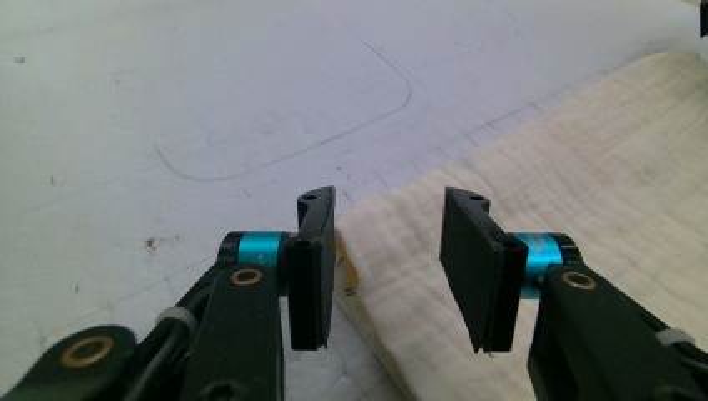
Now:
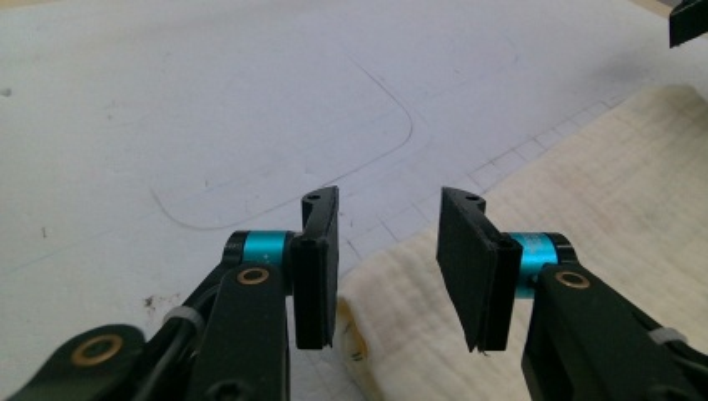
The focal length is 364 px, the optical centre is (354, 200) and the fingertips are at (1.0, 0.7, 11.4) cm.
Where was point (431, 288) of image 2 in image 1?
[424, 228]
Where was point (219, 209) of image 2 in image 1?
[220, 163]
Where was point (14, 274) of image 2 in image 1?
[24, 216]
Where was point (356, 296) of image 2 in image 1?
[349, 229]
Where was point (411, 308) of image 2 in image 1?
[404, 247]
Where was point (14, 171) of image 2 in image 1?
[25, 127]
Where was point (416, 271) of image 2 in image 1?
[409, 212]
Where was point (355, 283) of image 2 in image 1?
[348, 216]
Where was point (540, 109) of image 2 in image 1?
[539, 77]
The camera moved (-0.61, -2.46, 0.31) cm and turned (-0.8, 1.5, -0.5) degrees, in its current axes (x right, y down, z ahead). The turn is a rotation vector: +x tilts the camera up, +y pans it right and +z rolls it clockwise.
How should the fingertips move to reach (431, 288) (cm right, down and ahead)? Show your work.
Match in image 1: (424, 228)
Lens distortion: small
Corrected for the turn = (424, 228) rotated by (0.8, -1.5, 0.5) degrees = (414, 223)
Parallax in y = 223 − 288 = -65 px
Pixels from centre = 223 − 200 = 23 px
Depth = (focal length × move down − pixels from centre × move ahead) ÷ parallax = (364 × (-2.46) − 23 × 0.31) ÷ (-65) = (-895.44 − 7.13) ÷ (-65) = -902.57 ÷ (-65) = 13.9 cm
Right of the camera = (x − centre x) × depth ÷ focal length = (431 − 354) × 13.9 ÷ 364 = 2.9 cm
Down from the camera = (y − centre y) × depth ÷ focal length = (288 − 200) × 13.9 ÷ 364 = 3.4 cm
From the fingertips = (right, down, depth) − fingertips = (2.9, 3.4, 13.9) − (1.0, 0.7, 11.4) = (1.9, 2.7, 2.5) cm
Between the fingers? no
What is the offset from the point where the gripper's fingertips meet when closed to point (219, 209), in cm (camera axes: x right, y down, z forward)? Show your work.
Match in image 1: (220, 163)
Lens distortion: small
Corrected for the turn = (220, 163) rotated by (0.8, -1.5, 0.5) degrees = (209, 156)
Parallax in y = 156 − 209 = -53 px
Pixels from centre = 156 − 200 = -44 px
Depth = (focal length × move down − pixels from centre × move ahead) ÷ parallax = (364 × (-2.46) − (-44) × 0.31) ÷ (-53) = (-895.44 − (-13.64)) ÷ (-53) = -881.8 ÷ (-53) = 16.6 cm
Right of the camera = (x − centre x) × depth ÷ focal length = (219 − 354) × 16.6 ÷ 364 = -6.2 cm
Down from the camera = (y − centre y) × depth ÷ focal length = (209 − 200) × 16.6 ÷ 364 = 0.4 cm
From the fingertips = (right, down, depth) − fingertips = (-6.2, 0.4, 16.6) − (1.0, 0.7, 11.4) = (-7.2, -0.3, 5.2) cm
Between the fingers? no
